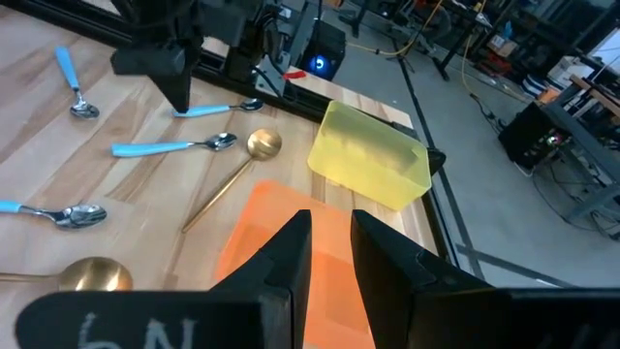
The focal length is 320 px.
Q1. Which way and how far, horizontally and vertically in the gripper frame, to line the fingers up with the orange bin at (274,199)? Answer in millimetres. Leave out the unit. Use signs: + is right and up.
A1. [-49, -98]

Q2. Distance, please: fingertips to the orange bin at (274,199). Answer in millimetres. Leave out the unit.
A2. 252

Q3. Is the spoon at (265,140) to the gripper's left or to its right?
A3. left

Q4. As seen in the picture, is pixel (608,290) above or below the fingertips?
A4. below

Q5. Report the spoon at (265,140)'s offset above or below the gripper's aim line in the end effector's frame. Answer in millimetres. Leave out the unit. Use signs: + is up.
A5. -62

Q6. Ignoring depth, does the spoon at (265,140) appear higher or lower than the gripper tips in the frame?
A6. higher

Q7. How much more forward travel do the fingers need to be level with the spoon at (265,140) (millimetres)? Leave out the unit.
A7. 348

